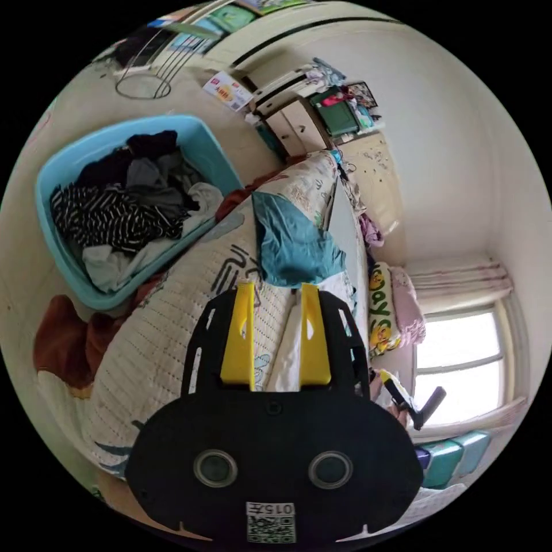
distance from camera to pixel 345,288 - 524 mm
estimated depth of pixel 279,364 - 197 mm
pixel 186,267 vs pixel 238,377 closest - pixel 238,377
